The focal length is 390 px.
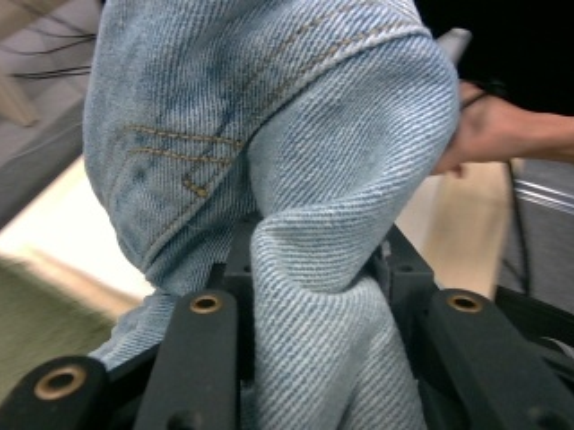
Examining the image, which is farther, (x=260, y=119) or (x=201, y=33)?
(x=201, y=33)

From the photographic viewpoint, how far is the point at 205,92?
11.4cm

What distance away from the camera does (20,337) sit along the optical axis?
16.63 inches

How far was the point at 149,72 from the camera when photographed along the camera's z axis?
0.115 metres

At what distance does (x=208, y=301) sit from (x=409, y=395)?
0.041 metres

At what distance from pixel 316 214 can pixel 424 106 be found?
31 millimetres

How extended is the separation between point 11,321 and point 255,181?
1.562ft

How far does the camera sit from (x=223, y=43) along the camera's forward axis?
0.109m

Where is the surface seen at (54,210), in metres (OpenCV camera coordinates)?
(-0.323, -0.006, 0.532)

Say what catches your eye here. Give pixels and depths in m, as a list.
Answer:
- denim garment (295,180): 0.083 m

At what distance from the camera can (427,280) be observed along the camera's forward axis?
81 mm

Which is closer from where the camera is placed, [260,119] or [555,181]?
[260,119]

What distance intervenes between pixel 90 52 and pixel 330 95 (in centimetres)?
247.1

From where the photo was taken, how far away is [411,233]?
0.485 m

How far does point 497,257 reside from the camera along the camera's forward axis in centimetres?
47.5

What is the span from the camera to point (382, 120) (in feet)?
0.260

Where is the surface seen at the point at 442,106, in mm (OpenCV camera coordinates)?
(32, -22, 80)

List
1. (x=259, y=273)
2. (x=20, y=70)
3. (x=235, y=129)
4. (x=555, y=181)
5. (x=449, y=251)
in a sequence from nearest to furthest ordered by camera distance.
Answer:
(x=259, y=273) → (x=235, y=129) → (x=449, y=251) → (x=555, y=181) → (x=20, y=70)
